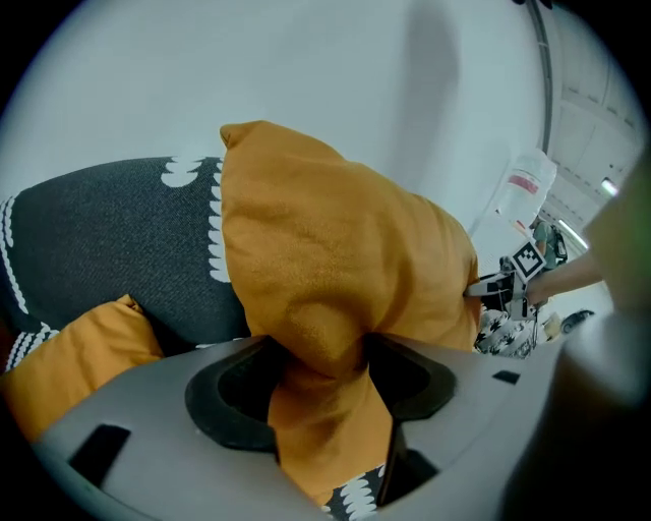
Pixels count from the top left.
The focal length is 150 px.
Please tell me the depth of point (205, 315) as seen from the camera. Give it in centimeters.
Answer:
Its depth is about 18.4 cm.
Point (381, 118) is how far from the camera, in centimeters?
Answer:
That's 23.5 cm.
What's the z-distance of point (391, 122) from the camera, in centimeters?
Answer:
It's 24.5 cm away.
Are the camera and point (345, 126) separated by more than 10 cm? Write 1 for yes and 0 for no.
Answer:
1
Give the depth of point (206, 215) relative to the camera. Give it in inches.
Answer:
5.9 in.
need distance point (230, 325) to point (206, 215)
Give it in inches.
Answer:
It comes to 6.5 in.
